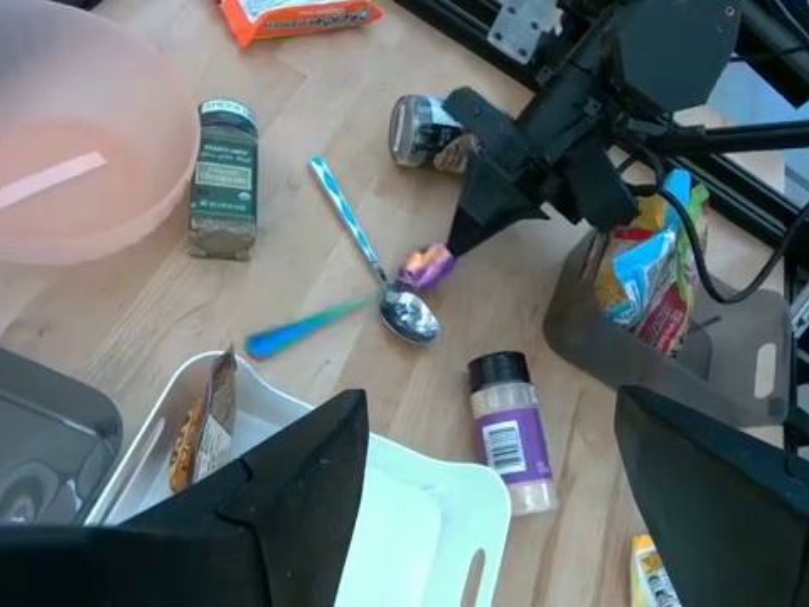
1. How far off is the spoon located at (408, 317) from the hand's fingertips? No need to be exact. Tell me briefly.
About 12 inches.
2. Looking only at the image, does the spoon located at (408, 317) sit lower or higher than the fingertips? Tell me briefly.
In the image, the spoon located at (408, 317) appears higher than the fingertips.
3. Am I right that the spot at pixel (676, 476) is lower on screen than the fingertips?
Yes.
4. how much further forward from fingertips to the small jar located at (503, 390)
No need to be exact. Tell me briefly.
10 inches forward.
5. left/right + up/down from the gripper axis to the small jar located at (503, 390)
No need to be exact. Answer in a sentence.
The gripper should go 1 inch right and 5 inches down.
